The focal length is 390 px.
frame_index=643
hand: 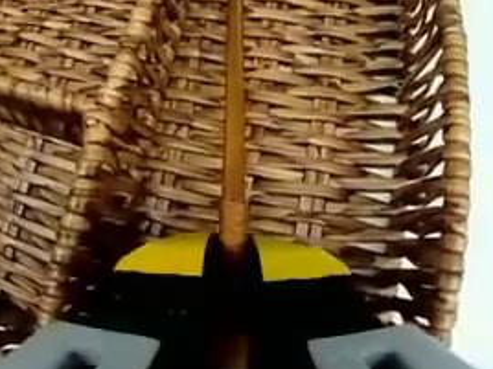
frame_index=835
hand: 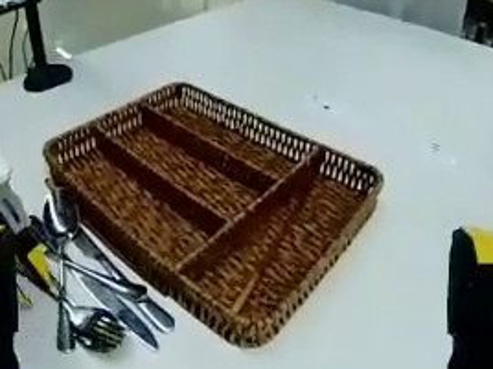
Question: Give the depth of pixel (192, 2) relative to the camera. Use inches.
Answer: 133.1 inches.

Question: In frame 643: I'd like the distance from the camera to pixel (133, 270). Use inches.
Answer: 3.7 inches.

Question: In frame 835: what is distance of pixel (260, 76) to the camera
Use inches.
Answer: 29.2 inches.

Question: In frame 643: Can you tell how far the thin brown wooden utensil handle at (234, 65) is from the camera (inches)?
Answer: 5.6 inches.

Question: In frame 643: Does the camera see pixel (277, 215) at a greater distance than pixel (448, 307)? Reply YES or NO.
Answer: YES.

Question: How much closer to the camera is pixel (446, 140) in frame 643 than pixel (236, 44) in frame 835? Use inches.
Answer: 29.8 inches.

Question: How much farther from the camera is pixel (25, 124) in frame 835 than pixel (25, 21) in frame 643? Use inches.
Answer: 16.2 inches.

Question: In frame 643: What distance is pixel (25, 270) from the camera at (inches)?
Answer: 5.3 inches.

